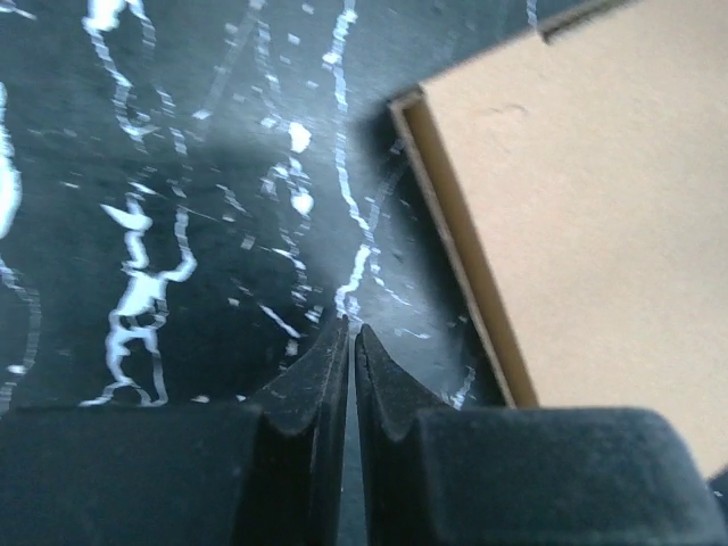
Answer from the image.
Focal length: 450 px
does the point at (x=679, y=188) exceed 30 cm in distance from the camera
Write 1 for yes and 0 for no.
0
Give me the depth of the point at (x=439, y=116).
approx. 12.9 cm
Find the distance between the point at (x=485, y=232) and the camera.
approx. 14.0 cm
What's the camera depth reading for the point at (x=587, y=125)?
approx. 13.9 cm
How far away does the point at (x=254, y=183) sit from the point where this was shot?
approx. 15.2 cm
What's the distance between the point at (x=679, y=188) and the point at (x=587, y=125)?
approx. 4.4 cm
